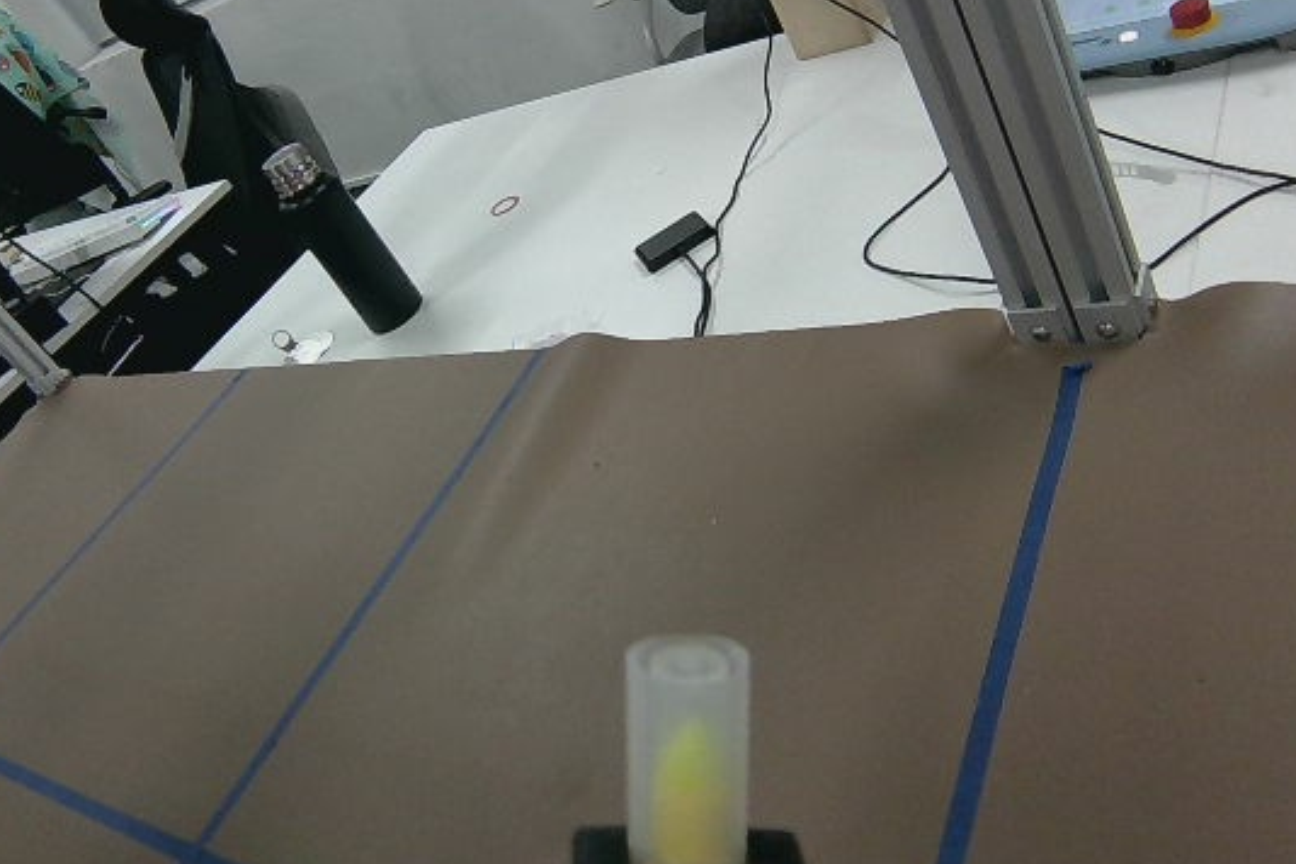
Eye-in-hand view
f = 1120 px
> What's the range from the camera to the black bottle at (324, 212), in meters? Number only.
1.193
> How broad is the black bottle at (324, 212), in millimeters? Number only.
65
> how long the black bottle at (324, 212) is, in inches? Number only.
9.1
